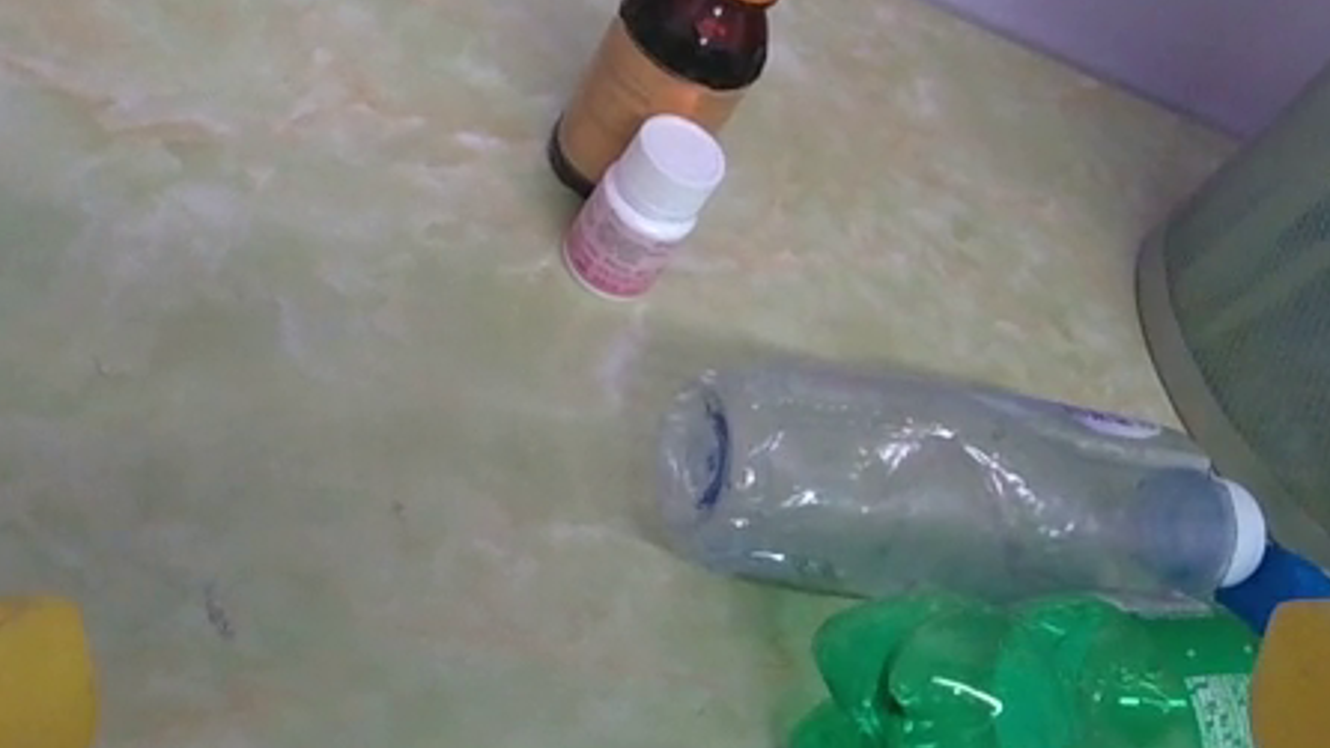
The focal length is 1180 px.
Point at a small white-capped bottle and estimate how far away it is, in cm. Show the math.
Location: (651, 192)
Endpoints: (585, 287), (702, 128)
Size in pixels = sqrt((702 - 585)^2 + (287 - 128)^2) = 197 px
Actual size ≈ 5.6 cm
Distance = focal length * actual size / size in pixels = 1180 * 5.6 / 197 = 33.5 cm
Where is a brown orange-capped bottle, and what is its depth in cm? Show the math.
Location: (687, 43)
Endpoints: (617, 14), (749, 84)
Size in pixels = sqrt((749 - 617)^2 + (84 - 14)^2) = 149 px
Actual size ≈ 4.0 cm
Distance = focal length * actual size / size in pixels = 1180 * 4.0 / 149 = 31.7 cm
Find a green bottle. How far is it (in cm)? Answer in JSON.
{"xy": [997, 743], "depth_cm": 23.4}
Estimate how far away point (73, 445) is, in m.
0.241
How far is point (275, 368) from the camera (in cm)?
27.4
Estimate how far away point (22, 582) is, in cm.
22.1
